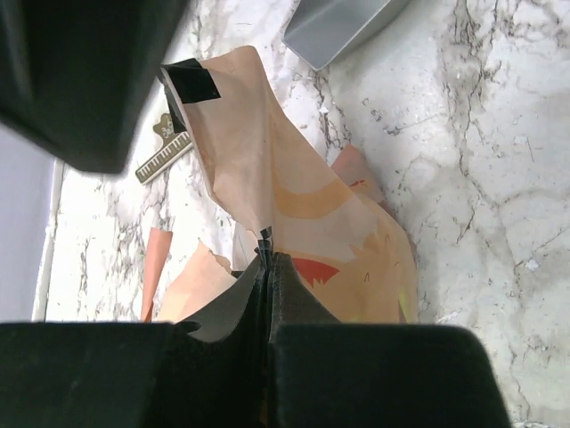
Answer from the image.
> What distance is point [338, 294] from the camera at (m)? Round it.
about 0.17 m
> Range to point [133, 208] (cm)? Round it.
about 41 cm
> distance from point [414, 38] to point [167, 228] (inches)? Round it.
about 12 in
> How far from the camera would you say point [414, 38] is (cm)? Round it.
about 27 cm
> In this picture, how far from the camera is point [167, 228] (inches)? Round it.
about 15 in
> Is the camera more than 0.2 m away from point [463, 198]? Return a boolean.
true
